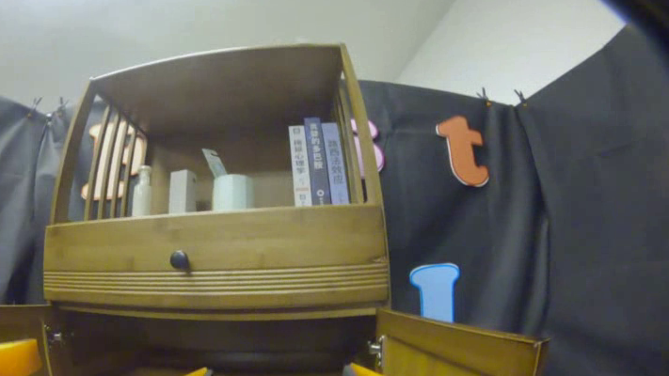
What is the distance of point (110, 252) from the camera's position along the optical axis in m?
0.086

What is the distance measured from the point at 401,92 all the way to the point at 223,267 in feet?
0.705

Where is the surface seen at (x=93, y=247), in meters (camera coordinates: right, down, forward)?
(-0.089, 0.021, 0.085)

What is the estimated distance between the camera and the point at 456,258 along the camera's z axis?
0.620 feet

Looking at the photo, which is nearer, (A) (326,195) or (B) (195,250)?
(B) (195,250)

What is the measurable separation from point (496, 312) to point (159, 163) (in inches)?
10.35

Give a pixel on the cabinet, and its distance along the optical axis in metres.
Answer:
(217,258), 0.088 metres

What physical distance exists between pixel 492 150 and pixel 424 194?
94 mm

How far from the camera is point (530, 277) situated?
0.195 meters

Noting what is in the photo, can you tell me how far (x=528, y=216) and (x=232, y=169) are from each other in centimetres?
22.7

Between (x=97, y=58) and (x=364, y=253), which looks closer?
(x=364, y=253)

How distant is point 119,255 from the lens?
0.281ft

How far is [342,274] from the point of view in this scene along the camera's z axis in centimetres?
8.9

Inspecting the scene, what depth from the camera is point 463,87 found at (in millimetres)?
415

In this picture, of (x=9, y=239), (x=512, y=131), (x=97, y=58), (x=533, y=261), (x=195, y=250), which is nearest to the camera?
(x=195, y=250)

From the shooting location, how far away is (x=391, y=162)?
0.670 ft

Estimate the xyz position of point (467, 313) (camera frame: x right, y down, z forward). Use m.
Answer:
(0.095, 0.089, 0.178)

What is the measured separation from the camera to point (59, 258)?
3.24 inches
